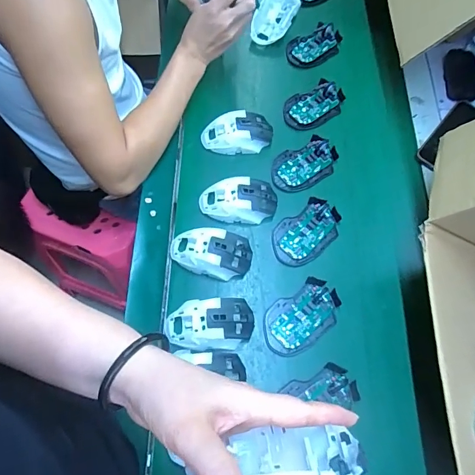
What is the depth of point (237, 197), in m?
0.577
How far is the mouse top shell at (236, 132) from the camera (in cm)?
64.3
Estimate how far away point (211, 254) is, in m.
0.543
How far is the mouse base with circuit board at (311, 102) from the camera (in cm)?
67.9
